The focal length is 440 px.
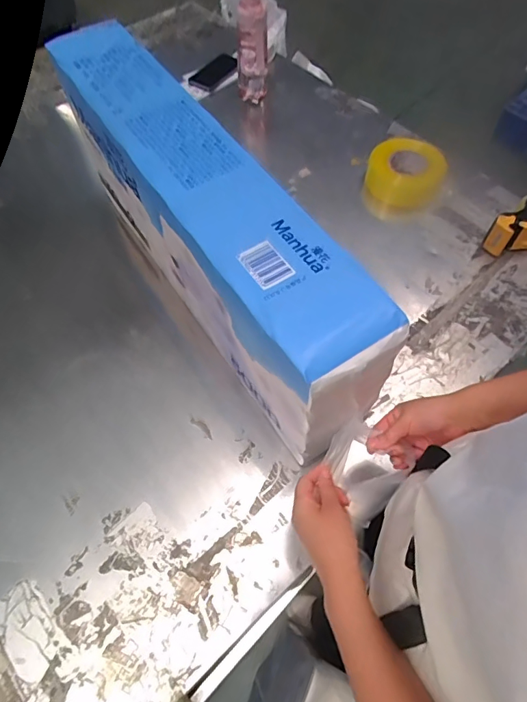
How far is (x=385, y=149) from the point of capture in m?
0.998

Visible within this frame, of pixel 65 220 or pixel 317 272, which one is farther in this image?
pixel 65 220

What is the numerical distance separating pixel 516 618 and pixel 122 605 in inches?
21.07

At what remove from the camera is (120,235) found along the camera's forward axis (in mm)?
1023

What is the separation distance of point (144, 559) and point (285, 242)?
1.568 feet

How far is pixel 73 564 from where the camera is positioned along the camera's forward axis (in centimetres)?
62.6

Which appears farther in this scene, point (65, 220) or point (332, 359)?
point (65, 220)

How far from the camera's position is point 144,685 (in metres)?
0.556

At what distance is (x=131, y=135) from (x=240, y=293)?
302mm

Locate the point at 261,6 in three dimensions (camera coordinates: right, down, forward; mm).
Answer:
(-5, -764, 985)

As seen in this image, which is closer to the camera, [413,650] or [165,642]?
[413,650]

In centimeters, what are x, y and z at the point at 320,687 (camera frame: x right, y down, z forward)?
(7.6, 45.1, 59.4)

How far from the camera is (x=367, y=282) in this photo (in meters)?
0.461

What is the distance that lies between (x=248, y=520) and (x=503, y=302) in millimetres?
635

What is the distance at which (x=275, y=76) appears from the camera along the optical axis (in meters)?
1.228

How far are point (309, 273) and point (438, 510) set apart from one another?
25.9 centimetres

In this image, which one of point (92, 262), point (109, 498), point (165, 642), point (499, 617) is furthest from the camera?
point (92, 262)

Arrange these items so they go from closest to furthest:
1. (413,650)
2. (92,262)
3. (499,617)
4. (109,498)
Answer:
1. (499,617)
2. (413,650)
3. (109,498)
4. (92,262)

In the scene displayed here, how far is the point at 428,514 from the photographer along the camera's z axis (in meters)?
0.359

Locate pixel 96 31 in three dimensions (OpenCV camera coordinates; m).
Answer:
(-0.274, -0.524, 0.730)

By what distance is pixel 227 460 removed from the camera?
0.696m

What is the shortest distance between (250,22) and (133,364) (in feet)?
2.774

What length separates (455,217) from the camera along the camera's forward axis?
0.970 metres
